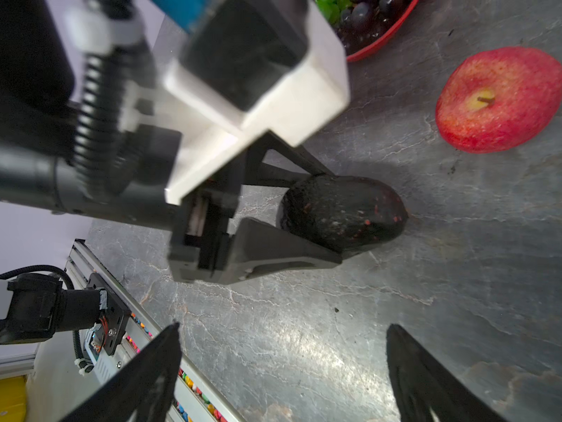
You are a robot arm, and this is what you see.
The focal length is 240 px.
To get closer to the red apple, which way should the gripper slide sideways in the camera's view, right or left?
Right.
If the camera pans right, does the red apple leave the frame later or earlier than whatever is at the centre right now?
Later.
